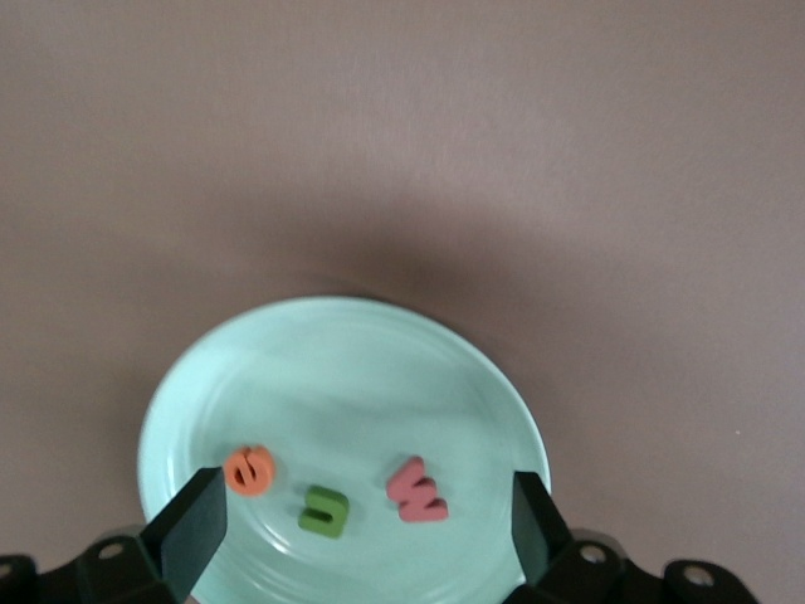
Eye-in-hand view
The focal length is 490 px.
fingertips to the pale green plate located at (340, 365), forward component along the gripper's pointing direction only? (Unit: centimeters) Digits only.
7.8
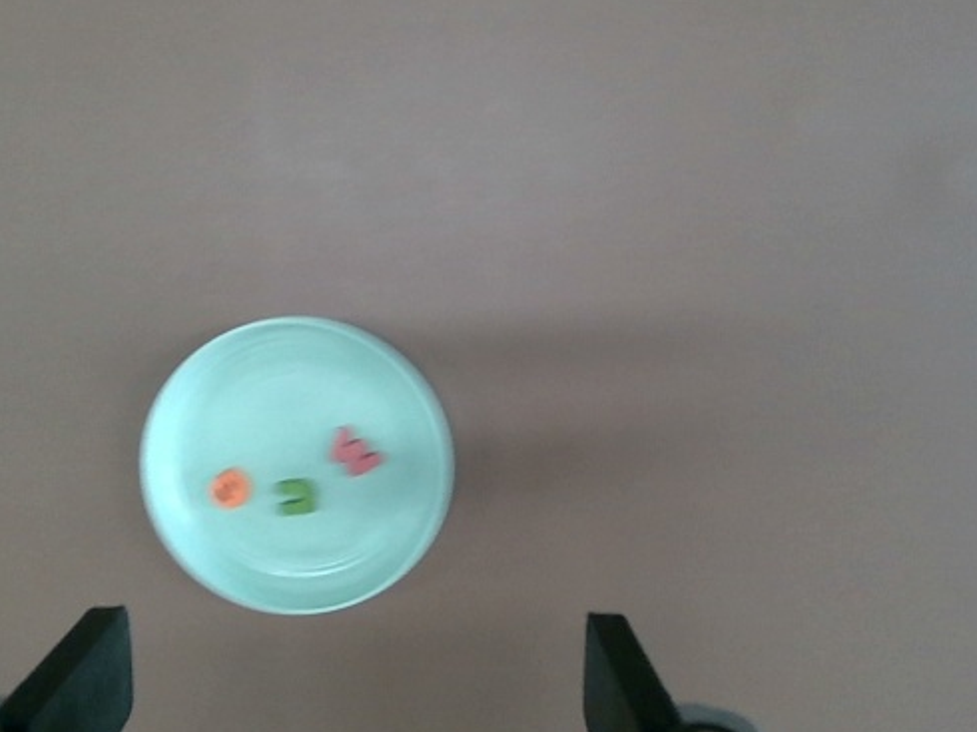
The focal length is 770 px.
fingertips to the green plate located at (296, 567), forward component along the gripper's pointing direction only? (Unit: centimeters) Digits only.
34.9
